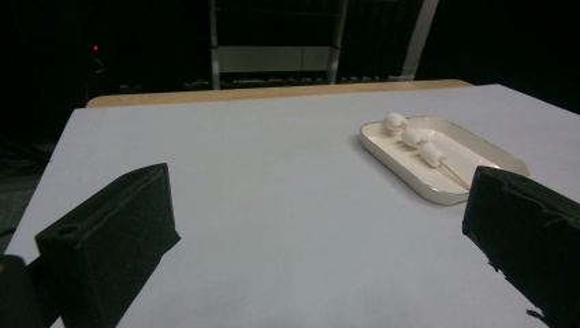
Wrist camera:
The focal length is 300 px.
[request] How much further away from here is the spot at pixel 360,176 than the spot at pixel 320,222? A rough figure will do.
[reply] ~0.06m
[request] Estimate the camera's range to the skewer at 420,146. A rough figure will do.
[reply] ~0.36m
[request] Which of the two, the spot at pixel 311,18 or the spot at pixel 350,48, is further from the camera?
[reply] the spot at pixel 350,48
